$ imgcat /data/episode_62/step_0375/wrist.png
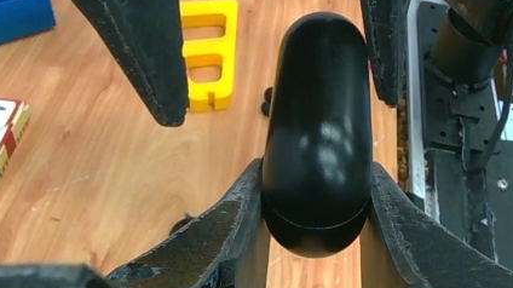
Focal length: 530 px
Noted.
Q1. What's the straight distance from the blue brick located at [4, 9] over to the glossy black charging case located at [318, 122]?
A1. 16.2 inches

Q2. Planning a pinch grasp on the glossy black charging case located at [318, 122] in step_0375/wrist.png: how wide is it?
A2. 0.9 inches

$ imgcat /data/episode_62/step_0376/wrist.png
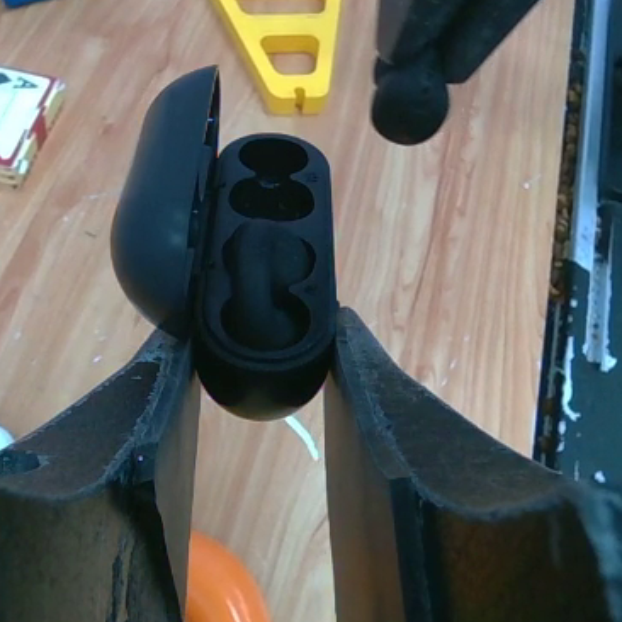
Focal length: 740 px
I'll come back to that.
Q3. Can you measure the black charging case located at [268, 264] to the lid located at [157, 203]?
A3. 0.9 inches

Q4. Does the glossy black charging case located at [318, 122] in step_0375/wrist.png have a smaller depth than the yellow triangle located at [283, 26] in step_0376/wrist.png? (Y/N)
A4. Y

